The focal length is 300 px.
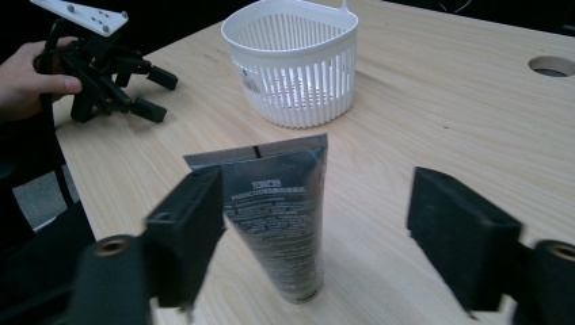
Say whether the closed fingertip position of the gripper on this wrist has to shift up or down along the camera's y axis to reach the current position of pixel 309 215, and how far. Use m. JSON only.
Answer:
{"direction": "down", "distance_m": 0.020}

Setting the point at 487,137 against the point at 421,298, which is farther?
the point at 487,137

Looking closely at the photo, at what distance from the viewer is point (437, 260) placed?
83 mm

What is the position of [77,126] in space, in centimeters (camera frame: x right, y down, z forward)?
(-30.3, -5.2, 42.5)

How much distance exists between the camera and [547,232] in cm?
22.1

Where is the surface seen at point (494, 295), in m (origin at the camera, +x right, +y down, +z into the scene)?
(0.049, 0.032, 0.069)

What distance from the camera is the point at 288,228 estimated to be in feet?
0.487

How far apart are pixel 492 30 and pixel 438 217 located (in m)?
0.485

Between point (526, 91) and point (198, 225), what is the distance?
1.313ft

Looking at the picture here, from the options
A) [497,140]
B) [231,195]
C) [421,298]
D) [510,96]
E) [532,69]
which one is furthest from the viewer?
[532,69]

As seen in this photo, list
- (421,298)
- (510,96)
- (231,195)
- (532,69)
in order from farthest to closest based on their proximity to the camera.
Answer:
(532,69) → (510,96) → (421,298) → (231,195)

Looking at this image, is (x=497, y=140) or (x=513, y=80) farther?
(x=513, y=80)

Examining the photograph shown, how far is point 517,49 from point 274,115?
1.109 feet

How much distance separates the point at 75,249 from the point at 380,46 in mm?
491

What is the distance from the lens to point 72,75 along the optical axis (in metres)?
0.353

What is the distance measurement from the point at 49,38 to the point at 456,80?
1.611ft

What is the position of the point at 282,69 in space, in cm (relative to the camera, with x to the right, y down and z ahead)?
(-0.4, -9.0, 28.7)

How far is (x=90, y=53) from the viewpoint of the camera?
355 mm

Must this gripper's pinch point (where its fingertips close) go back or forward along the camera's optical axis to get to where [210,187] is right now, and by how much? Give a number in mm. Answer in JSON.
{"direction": "back", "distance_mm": 27}

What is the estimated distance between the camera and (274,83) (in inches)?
11.84

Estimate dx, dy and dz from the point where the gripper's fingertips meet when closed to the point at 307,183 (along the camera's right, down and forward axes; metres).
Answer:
(0.000, 0.003, 0.021)

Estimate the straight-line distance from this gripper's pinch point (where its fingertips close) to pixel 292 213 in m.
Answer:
0.036

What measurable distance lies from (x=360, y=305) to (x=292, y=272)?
0.065 metres

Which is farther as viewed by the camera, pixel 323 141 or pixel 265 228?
pixel 265 228

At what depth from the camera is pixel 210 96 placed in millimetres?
426

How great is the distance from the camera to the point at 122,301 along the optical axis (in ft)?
0.166

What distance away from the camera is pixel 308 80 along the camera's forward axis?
296 mm
